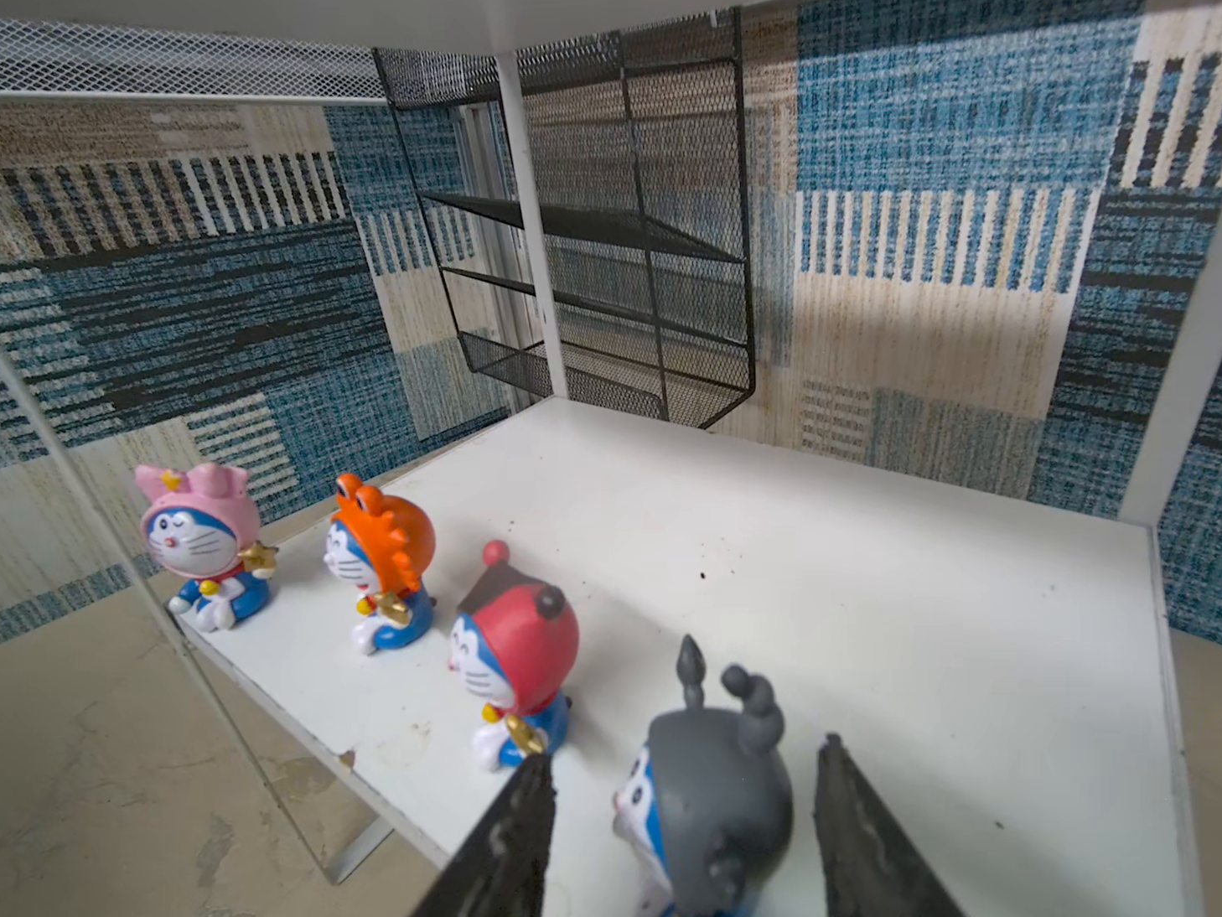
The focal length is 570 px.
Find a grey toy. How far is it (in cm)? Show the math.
Location: (703, 804)
Opposite edges: (630, 771), (788, 841)
Size in pixels = √((788 - 630)² + (841 - 771)²) = 173 px
Real size ≈ 2.7 cm
Depth = focal length · real size / size in pixels = 570 · 2.7 / 173 = 8.9 cm
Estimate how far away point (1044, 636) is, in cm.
16.2
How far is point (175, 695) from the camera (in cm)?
38.6
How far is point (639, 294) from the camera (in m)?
0.619
